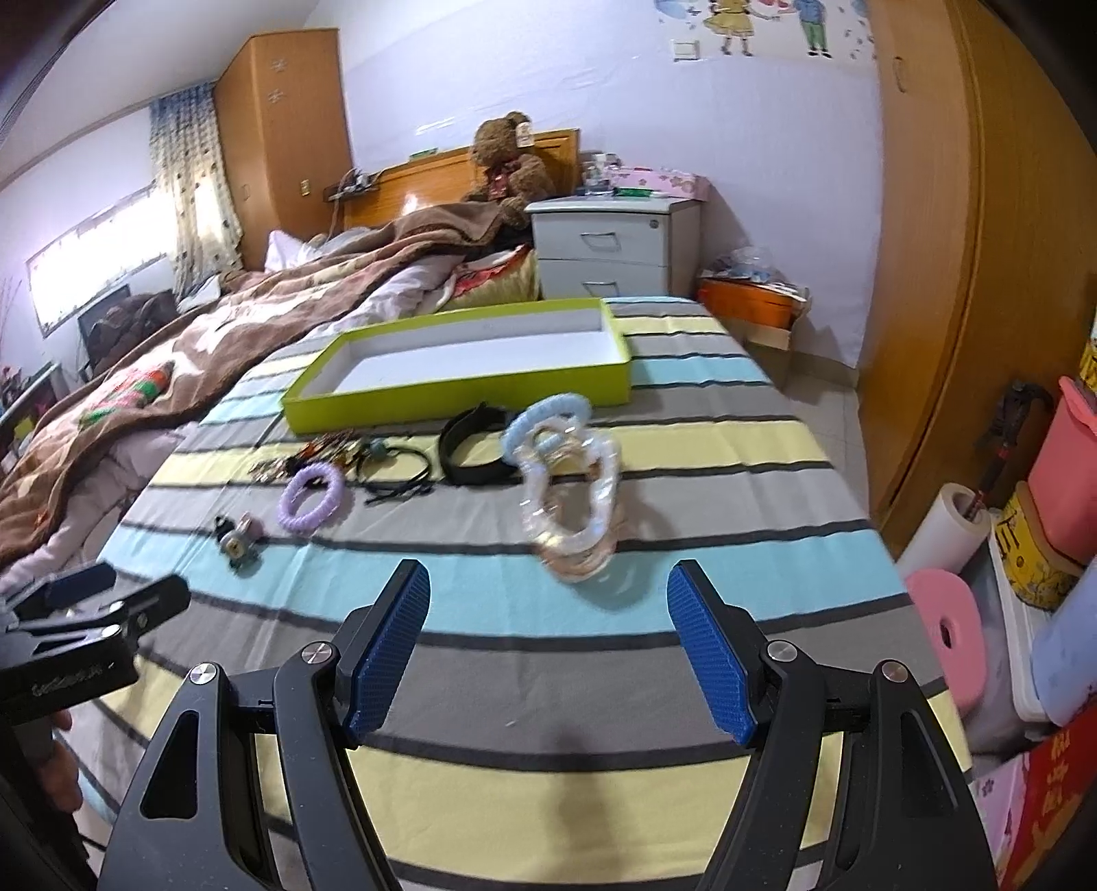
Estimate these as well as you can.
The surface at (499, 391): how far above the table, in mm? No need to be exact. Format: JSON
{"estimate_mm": 19}
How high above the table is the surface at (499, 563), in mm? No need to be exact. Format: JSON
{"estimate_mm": 0}
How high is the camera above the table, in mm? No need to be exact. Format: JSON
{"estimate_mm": 162}
